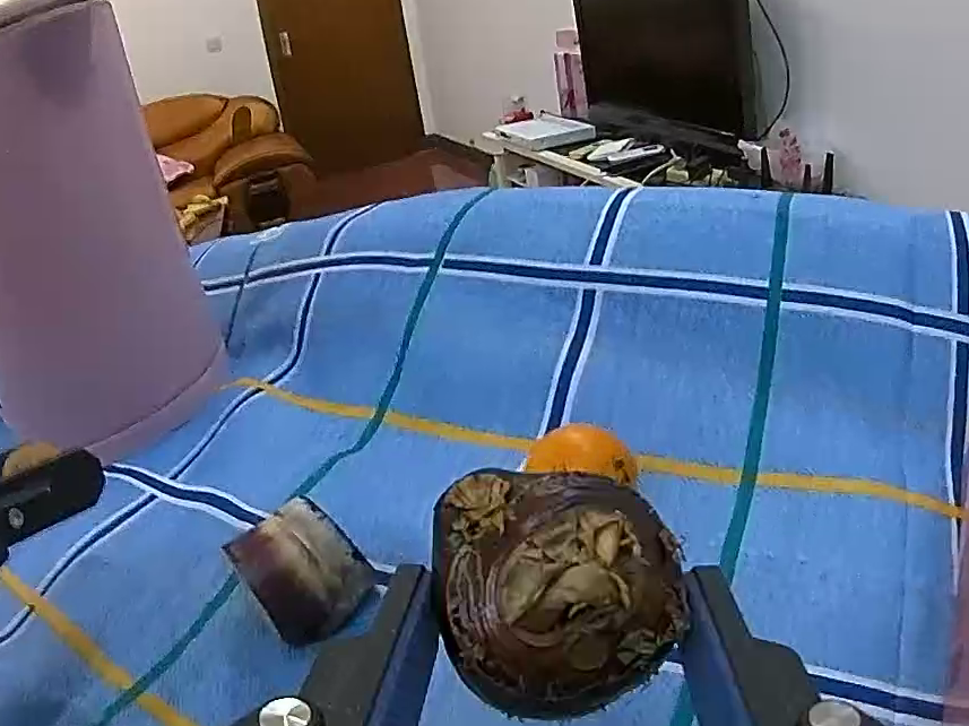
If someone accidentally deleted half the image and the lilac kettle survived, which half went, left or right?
Right

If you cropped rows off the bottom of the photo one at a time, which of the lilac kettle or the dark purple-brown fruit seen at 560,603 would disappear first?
The dark purple-brown fruit

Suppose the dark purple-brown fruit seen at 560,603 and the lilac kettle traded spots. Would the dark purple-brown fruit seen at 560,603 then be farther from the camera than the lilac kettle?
Yes

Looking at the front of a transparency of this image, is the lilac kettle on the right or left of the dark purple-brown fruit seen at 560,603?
Left

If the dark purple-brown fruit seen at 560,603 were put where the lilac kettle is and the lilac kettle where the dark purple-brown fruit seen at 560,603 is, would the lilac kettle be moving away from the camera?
No

